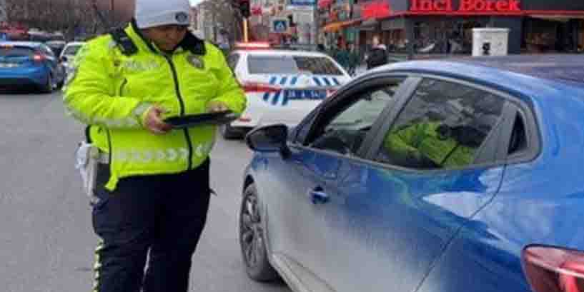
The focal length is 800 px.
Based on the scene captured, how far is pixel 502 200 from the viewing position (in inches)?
88.0

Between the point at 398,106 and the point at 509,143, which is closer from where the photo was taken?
the point at 509,143

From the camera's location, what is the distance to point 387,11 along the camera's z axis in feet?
110

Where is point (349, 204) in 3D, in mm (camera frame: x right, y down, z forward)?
(230, 236, 3206)

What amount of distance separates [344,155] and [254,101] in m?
8.00

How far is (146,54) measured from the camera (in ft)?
11.9

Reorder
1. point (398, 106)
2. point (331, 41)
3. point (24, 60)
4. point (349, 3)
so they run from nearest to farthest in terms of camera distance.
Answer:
point (398, 106), point (24, 60), point (349, 3), point (331, 41)

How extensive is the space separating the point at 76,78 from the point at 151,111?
400 mm

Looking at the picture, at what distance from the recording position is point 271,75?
37.9 ft

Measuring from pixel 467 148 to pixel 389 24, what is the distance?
123ft

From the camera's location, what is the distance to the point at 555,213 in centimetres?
205

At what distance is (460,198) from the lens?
7.94ft

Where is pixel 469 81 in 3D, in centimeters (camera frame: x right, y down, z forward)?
(64, -23, 285)

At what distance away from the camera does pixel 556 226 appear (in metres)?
2.01

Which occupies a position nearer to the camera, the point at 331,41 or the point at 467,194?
the point at 467,194

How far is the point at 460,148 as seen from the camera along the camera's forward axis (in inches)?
108

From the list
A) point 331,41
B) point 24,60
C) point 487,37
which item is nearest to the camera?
point 24,60

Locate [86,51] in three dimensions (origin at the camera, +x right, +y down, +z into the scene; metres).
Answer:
(-0.91, -0.42, 3.57)

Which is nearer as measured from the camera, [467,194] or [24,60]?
[467,194]

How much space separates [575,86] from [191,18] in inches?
76.2

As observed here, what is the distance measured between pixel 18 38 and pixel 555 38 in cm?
5739

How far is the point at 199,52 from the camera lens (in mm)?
3802

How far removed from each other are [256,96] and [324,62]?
1.35 meters
